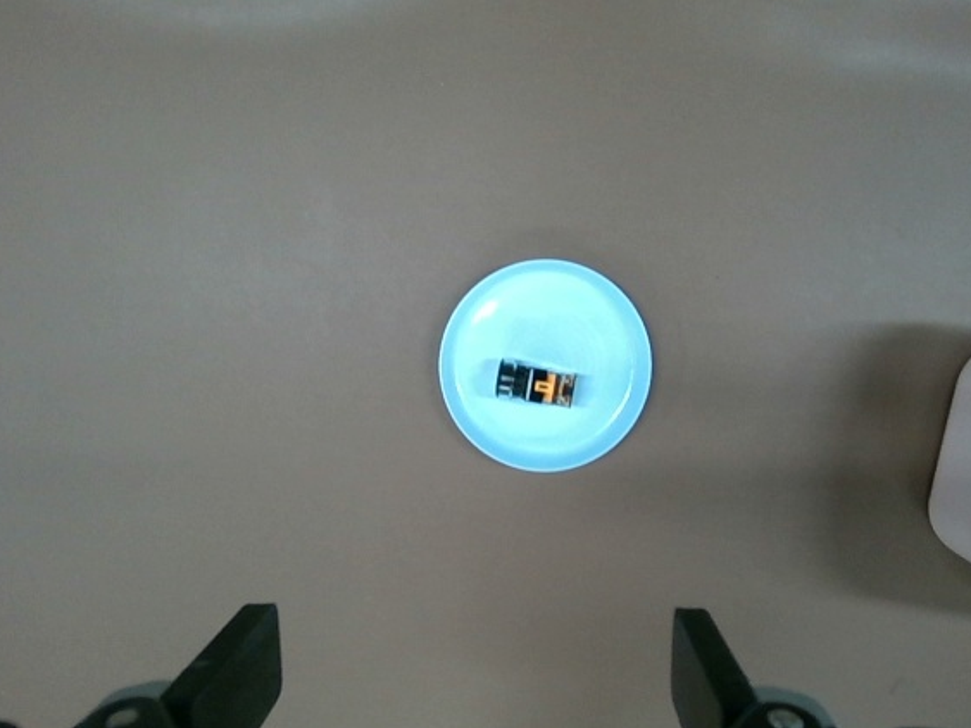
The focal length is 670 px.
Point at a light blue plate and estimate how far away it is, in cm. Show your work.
Position in the image: (549, 314)
Opposite edges: (470, 291), (620, 441)
Span in the image = √((620 - 470)² + (441 - 291)²) = 212 px
True span ≈ 18.8 cm
Distance from the camera = focal length × true span / span in the image = 670 × 18.8 / 212 = 59.4 cm
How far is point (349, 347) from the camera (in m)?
0.607
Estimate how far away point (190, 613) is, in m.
0.634
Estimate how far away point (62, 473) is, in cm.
62.3
